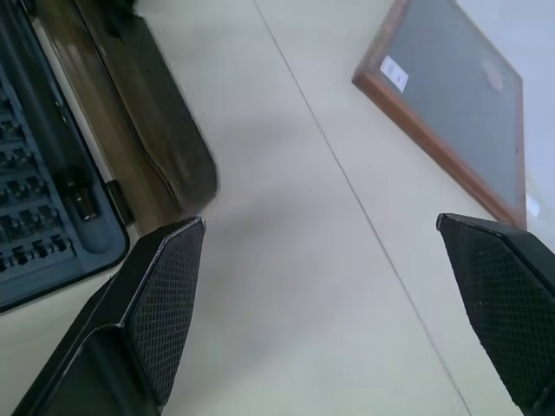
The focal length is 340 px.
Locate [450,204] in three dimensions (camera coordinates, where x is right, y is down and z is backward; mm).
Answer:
(212, -4, -407)

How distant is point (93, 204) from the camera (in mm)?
185

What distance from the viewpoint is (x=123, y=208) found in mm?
199

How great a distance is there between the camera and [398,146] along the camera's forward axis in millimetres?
395

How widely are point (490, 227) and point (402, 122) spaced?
34.7cm

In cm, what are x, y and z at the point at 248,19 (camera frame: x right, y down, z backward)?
(-2.4, -18.9, -34.1)

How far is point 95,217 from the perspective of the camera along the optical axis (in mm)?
183

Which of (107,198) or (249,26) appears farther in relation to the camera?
(249,26)

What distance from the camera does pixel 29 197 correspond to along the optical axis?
171 mm

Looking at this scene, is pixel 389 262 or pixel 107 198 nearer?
pixel 107 198

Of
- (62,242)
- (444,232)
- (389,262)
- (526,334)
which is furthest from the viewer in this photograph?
(389,262)

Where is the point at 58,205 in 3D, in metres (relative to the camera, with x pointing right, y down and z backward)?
(-0.111, -0.001, -0.176)

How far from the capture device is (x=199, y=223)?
9.9 cm

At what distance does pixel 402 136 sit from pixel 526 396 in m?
0.378

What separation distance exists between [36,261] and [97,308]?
0.131 meters

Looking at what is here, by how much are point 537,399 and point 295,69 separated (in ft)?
1.108

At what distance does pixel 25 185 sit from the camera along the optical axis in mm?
172

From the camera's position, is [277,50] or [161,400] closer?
[161,400]

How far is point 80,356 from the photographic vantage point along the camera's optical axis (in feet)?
0.176

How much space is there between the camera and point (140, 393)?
64 mm

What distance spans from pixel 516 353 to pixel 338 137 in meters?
0.297

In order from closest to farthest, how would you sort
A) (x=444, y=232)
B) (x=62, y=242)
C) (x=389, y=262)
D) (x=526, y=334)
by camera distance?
(x=526, y=334), (x=444, y=232), (x=62, y=242), (x=389, y=262)
